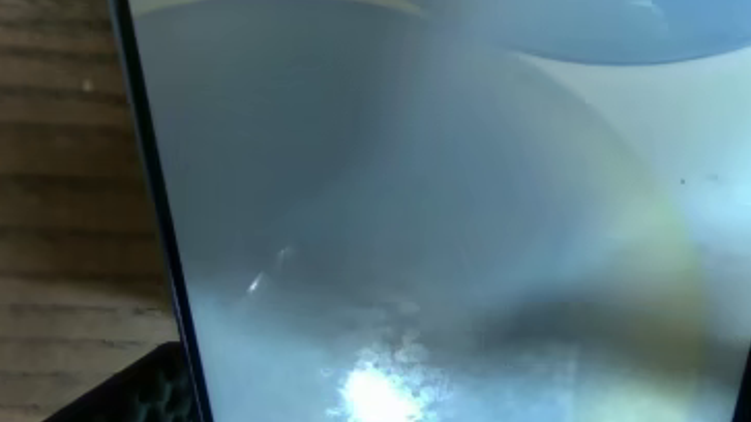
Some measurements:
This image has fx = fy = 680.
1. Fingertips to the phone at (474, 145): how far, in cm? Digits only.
4.1
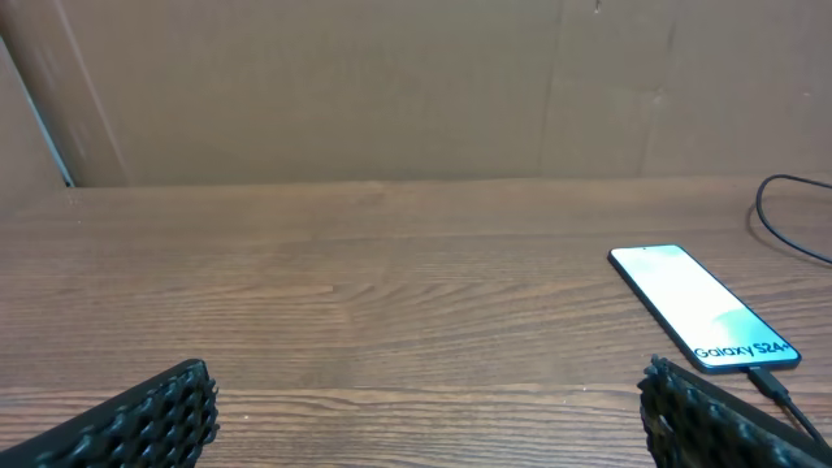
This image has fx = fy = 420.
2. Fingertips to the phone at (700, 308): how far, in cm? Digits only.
34.5
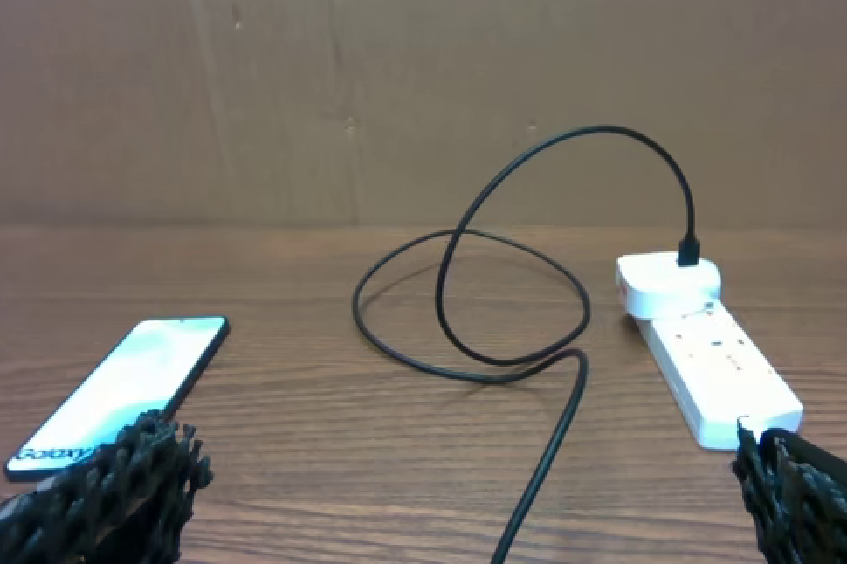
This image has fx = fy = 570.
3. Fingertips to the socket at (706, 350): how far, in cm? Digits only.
32.3
